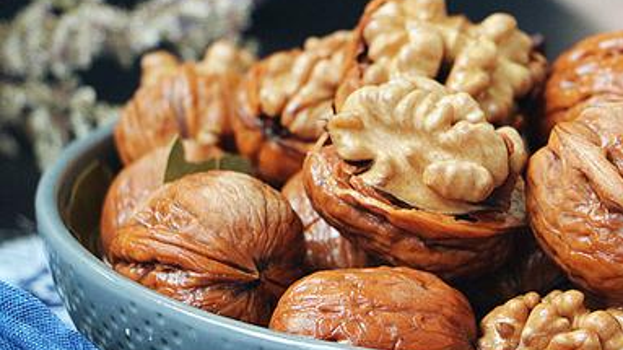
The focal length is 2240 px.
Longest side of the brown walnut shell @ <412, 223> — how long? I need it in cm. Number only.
4.0
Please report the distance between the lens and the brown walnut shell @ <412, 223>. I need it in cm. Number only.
41.1
